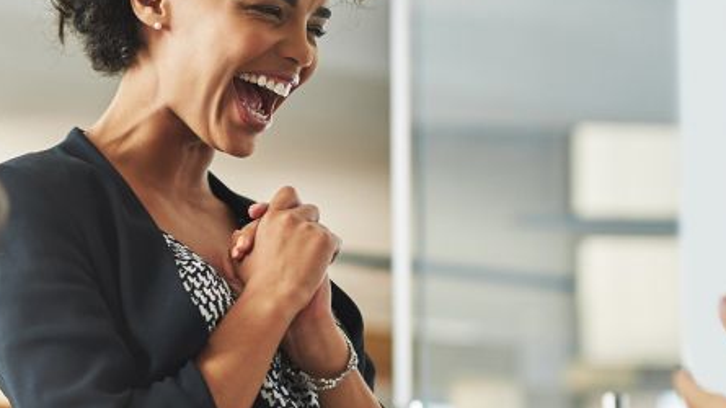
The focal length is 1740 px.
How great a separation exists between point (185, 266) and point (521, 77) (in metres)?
3.11

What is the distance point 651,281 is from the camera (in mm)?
4486

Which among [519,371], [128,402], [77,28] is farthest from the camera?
[519,371]

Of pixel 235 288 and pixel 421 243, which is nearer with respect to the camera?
pixel 235 288

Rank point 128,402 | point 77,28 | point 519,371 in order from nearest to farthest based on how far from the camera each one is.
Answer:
point 128,402 < point 77,28 < point 519,371

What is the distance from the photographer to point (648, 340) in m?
4.46

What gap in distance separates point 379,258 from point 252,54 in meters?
3.05

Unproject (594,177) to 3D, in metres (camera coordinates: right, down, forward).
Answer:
(0.61, -0.07, 4.56)

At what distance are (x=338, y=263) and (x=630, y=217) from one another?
0.78 m

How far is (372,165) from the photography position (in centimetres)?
466

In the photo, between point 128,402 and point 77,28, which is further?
point 77,28

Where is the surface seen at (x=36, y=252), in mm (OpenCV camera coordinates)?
(-271, 40, 1436)

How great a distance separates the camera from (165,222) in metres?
1.59

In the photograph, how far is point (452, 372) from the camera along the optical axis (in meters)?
4.47

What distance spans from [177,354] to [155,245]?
0.10m

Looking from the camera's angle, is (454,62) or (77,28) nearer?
(77,28)

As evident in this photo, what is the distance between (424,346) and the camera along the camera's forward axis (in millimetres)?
4513

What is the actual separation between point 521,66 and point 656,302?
707mm

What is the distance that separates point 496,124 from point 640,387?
772 mm

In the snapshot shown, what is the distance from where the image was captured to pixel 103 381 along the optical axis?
139 cm

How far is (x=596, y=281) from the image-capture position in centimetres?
449

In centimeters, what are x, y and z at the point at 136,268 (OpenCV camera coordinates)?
(-20, 6, 150)

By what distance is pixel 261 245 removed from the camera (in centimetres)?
156
